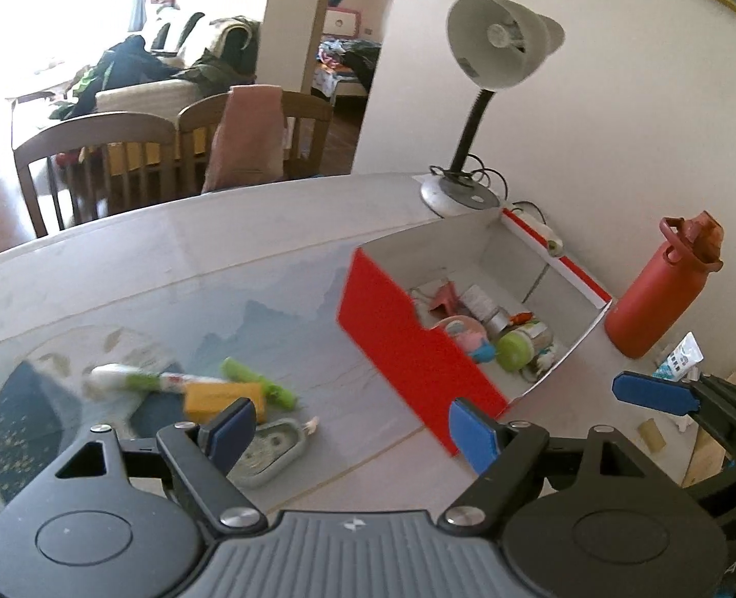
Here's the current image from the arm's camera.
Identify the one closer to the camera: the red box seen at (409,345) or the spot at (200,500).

the spot at (200,500)

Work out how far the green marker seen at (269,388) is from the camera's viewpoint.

34.4 cm

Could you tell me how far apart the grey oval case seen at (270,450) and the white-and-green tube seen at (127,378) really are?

15.5 cm

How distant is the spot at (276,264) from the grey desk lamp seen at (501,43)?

42.9 cm

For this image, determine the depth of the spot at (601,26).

51.5 cm

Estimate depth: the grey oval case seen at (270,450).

30.3 cm

